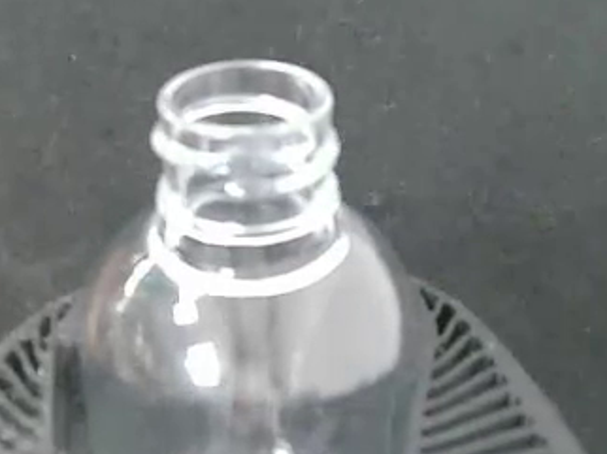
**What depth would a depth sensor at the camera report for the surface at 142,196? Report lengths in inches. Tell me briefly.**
The camera sees the surface at 142,196 at a depth of 9.5in.

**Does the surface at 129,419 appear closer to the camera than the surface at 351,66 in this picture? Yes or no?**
Yes

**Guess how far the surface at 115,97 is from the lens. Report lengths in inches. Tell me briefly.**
The estimated depth of the surface at 115,97 from the camera is 10.1in.

